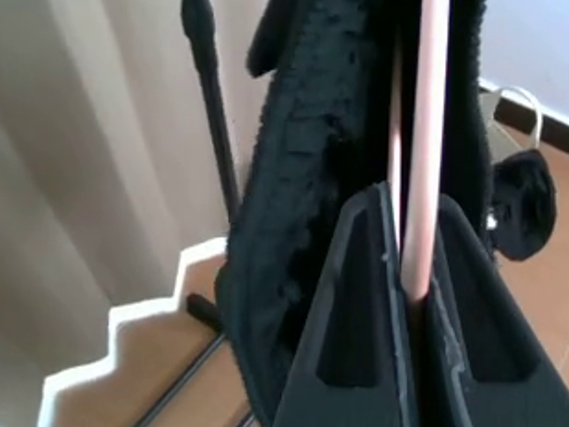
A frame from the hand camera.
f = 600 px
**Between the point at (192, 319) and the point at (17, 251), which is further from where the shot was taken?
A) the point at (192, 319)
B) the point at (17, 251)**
A)

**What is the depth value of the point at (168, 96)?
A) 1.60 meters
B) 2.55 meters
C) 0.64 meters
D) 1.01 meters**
D)

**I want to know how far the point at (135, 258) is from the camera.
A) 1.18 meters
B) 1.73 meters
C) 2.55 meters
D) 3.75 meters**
A)

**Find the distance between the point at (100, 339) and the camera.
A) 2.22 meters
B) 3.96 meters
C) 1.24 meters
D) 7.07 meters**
C)

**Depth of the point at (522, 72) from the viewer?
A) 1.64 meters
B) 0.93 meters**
A)

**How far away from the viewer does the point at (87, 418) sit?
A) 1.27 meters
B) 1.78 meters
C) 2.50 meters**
A)

